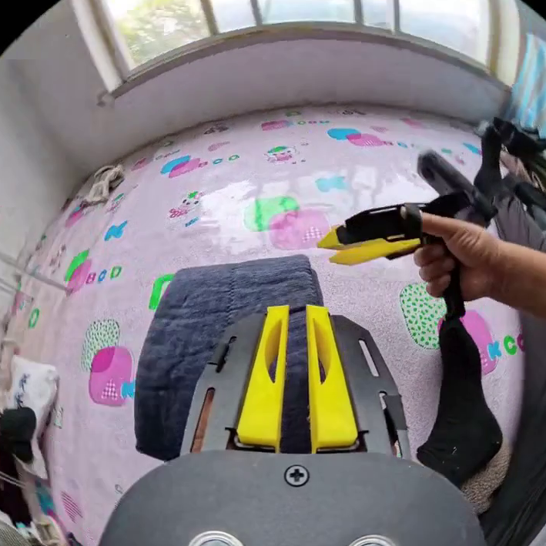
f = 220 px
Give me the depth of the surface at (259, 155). 0.738 metres
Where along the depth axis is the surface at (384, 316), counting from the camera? 0.343 metres
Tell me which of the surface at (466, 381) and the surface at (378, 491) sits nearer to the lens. The surface at (378, 491)
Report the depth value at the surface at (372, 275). 0.392 metres
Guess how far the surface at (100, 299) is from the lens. 0.482 metres
